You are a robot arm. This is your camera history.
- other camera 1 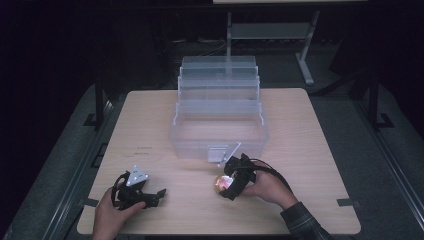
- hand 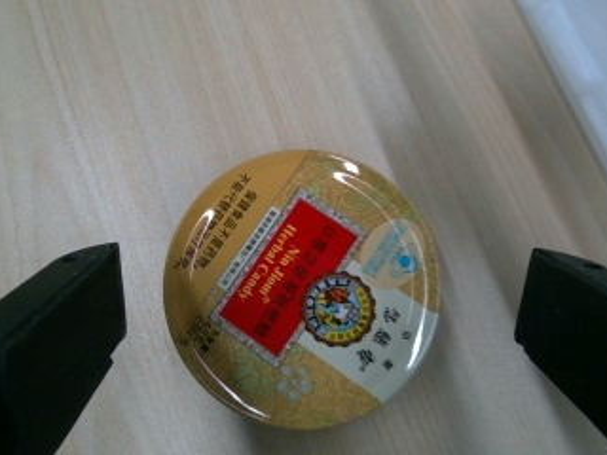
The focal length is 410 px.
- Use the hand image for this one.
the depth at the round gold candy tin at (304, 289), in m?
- ~0.10 metres.
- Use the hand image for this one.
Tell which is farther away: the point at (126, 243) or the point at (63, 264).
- The point at (126, 243).
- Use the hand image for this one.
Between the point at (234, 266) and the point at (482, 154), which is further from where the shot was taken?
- The point at (482, 154).
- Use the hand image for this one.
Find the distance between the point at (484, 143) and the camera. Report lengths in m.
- ~0.14 metres.
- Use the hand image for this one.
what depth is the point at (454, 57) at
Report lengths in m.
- ~0.14 metres.
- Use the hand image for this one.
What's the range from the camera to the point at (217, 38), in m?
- ~0.14 metres.
